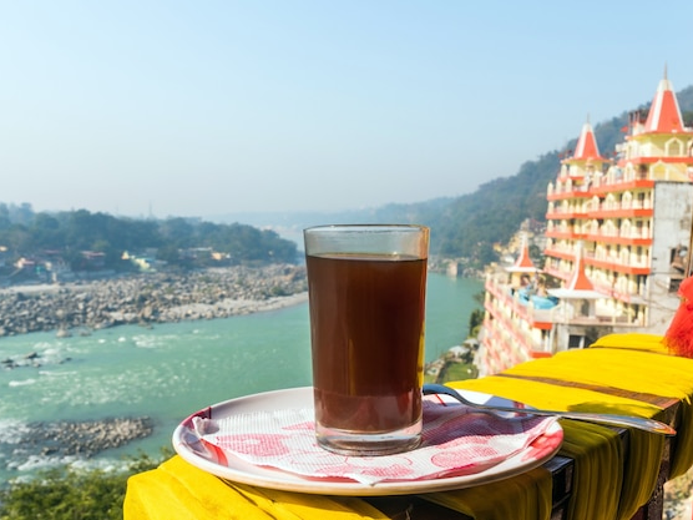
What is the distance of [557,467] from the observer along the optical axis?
37 centimetres

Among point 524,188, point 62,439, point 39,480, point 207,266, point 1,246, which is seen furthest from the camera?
point 524,188

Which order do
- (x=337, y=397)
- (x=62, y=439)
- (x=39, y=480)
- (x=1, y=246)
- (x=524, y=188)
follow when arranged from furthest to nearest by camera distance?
(x=524, y=188)
(x=1, y=246)
(x=62, y=439)
(x=39, y=480)
(x=337, y=397)

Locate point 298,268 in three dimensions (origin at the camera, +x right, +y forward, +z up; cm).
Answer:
(-271, 3729, -49)

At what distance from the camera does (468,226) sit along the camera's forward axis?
38910 millimetres

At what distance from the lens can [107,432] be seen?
13745mm

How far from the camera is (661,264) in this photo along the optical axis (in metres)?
10.4

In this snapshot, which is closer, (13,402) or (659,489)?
(659,489)

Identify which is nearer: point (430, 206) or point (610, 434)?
point (610, 434)

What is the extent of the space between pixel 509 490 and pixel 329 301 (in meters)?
0.15

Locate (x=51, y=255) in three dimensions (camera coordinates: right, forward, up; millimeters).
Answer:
(-13641, 30615, 229)

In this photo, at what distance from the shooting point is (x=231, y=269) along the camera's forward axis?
35.7 metres

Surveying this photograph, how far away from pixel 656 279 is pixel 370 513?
11193mm

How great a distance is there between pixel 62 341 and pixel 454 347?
1265 centimetres

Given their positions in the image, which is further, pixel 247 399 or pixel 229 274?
pixel 229 274

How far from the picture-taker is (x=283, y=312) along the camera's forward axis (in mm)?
26604

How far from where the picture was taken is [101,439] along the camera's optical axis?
43.8ft

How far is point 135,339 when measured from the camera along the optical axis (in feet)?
72.4

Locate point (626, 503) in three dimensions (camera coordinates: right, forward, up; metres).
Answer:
(0.20, 0.46, -0.17)

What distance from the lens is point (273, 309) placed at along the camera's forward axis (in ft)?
88.7

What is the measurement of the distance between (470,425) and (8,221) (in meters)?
39.0

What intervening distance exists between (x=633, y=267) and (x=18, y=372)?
606 inches

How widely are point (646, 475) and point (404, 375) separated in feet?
0.71
